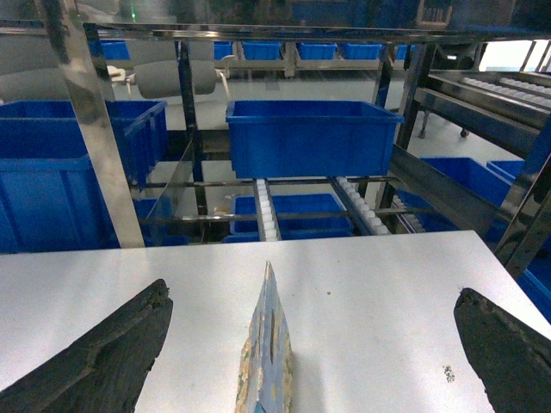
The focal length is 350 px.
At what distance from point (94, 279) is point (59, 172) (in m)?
0.176

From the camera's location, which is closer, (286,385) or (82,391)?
(82,391)

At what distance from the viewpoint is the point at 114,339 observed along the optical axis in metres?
0.073

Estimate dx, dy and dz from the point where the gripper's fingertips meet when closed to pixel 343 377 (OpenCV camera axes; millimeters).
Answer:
(55, 152, 270)

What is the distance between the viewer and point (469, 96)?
900 mm

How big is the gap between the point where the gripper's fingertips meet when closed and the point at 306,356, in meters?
0.318

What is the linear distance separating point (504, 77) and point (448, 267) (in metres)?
1.046

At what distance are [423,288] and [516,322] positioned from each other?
0.421 metres

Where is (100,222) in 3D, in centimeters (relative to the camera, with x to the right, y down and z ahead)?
(-31.0, 1.3, 58.1)

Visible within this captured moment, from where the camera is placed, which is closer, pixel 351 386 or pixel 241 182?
pixel 351 386

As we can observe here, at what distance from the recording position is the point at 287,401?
333 millimetres

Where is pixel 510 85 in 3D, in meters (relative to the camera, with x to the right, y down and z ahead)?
(0.747, -0.429, 1.144)

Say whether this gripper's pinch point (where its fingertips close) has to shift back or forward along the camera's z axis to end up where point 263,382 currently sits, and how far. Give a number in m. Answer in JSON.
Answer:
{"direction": "forward", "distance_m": 0.132}

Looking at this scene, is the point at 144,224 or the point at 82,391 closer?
the point at 82,391

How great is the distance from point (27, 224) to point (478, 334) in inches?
26.06

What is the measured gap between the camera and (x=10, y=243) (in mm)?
570

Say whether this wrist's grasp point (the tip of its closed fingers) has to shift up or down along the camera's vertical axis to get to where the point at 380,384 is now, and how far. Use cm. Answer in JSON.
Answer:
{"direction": "down", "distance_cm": 15.7}

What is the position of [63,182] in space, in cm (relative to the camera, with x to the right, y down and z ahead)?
(-33.7, -4.9, 52.5)

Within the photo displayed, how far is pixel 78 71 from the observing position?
36.9cm

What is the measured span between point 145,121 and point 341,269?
66.1 centimetres

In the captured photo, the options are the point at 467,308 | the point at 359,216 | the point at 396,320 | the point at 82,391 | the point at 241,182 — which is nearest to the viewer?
the point at 82,391

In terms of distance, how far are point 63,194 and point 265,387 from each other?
1.554 feet

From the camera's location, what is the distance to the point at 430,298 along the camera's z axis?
464 mm

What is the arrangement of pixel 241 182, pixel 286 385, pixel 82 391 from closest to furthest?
1. pixel 82 391
2. pixel 286 385
3. pixel 241 182

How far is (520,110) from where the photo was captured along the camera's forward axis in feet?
2.480

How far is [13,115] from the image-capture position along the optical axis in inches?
40.98

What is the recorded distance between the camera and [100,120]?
15.84 inches
